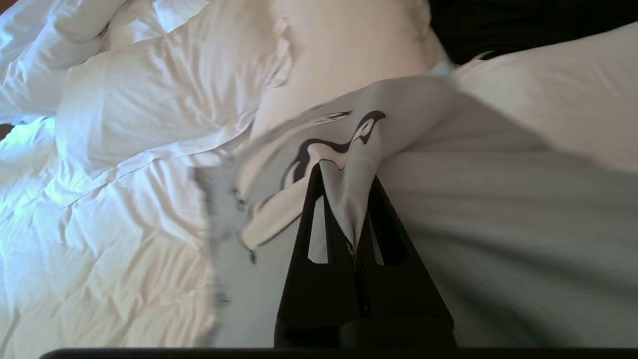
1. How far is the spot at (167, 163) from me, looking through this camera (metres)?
0.851
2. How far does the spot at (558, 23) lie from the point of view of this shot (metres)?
0.641
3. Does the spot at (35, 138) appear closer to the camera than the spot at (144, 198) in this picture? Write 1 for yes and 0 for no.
0
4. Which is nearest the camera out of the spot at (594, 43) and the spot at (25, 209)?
spot at (594, 43)
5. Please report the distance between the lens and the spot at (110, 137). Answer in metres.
0.830
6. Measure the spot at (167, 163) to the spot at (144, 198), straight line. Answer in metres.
0.106
